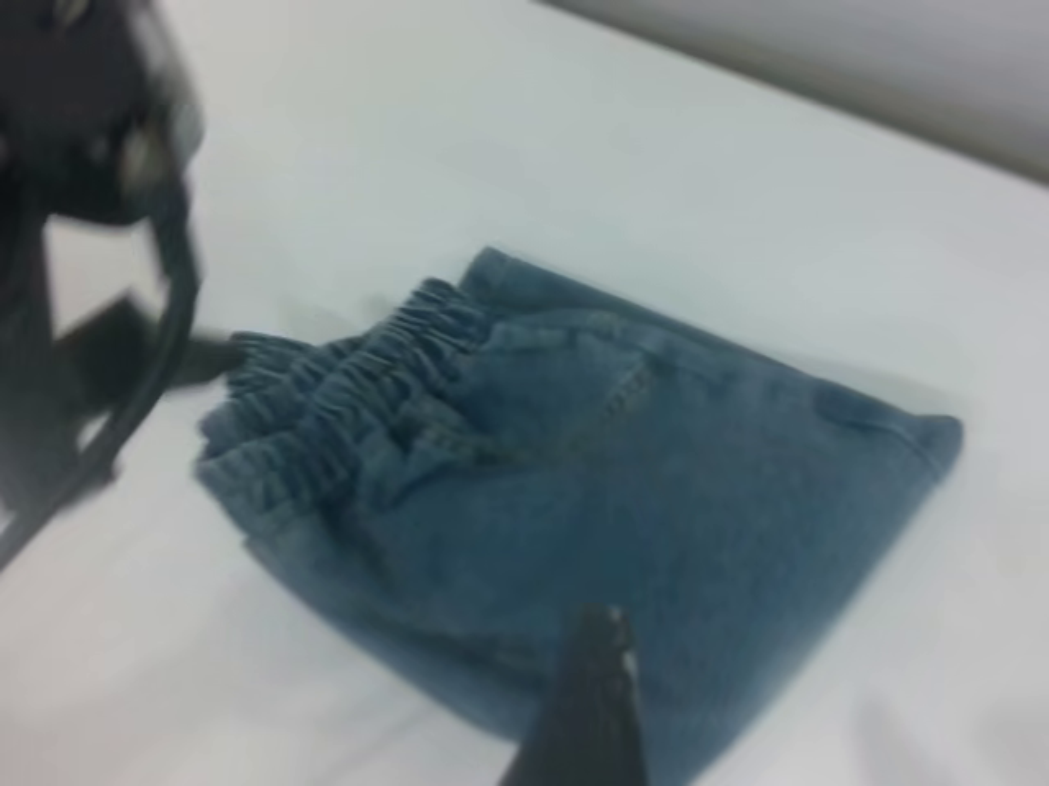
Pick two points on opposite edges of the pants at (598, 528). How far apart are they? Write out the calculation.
Real size ≈ 32.0 cm
Edges: (228, 393), (837, 616)
Size in the image = √((837 − 228)² + (616 − 393)²) = 649 px
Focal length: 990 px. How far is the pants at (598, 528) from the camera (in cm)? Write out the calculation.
Distance = focal length × real size ÷ size in the image = 990 × 32.0 ÷ 649 = 48.8 cm
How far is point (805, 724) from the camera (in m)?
0.417
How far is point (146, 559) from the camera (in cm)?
56.3
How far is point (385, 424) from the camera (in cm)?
49.7
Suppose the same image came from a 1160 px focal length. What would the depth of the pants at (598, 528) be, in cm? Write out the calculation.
Distance = focal length × real size ÷ size in the image = 1160 × 32.0 ÷ 649 = 57.2 cm
